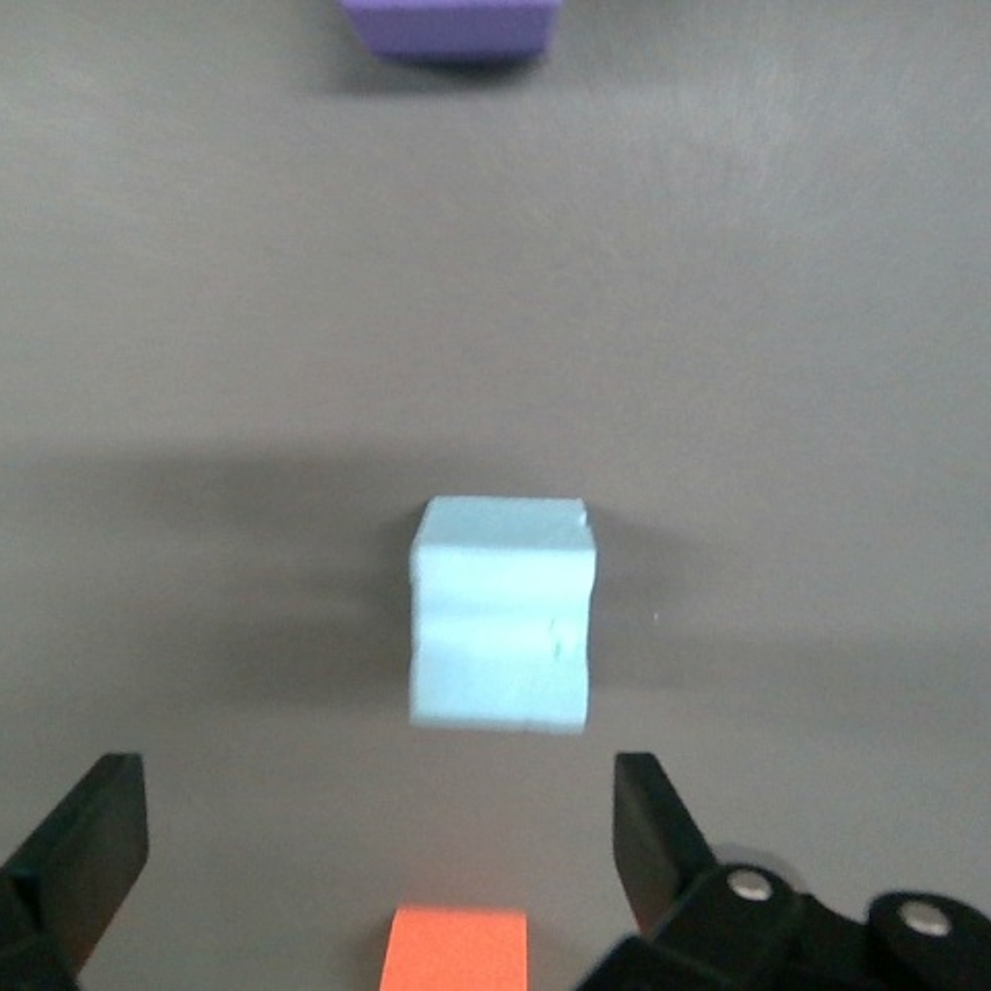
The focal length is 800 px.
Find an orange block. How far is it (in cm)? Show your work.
Position in the image: (440, 948)
Edge pixels: (389, 948), (525, 948)
Apparent size = 525 - 389 = 136 px
Physical size ~ 5.9 cm
Depth = focal length * physical size / apparent size = 800 * 5.9 / 136 = 34.7 cm
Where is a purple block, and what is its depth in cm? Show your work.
Position in the image: (399, 29)
Edge pixels: (356, 30), (552, 30)
Apparent size = 552 - 356 = 196 px
Physical size ~ 6.1 cm
Depth = focal length * physical size / apparent size = 800 * 6.1 / 196 = 24.9 cm
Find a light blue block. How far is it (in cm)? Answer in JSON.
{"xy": [500, 566], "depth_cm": 25.0}
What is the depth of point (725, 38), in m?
0.261
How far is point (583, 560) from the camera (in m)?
0.247
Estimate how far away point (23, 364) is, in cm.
31.7
